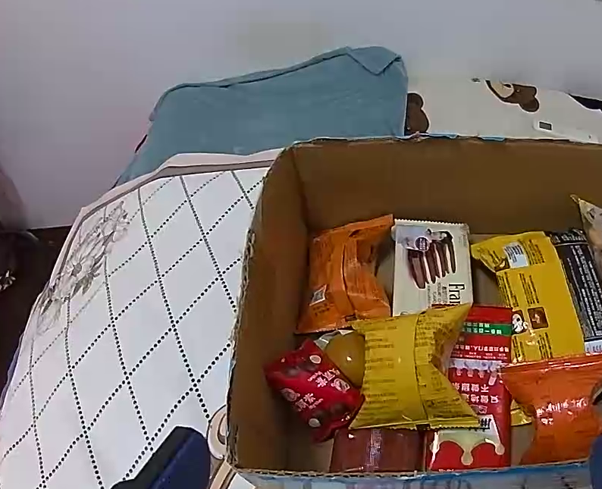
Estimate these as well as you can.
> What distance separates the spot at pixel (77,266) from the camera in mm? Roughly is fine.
It's 501 mm away.
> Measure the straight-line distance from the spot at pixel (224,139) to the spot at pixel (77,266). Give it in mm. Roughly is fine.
approx 692 mm
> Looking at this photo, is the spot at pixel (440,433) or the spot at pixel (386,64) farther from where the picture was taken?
The more distant is the spot at pixel (386,64).
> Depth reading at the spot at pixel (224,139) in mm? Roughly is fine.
About 1131 mm.
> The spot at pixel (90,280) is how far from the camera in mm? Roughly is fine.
It's roughly 462 mm from the lens.
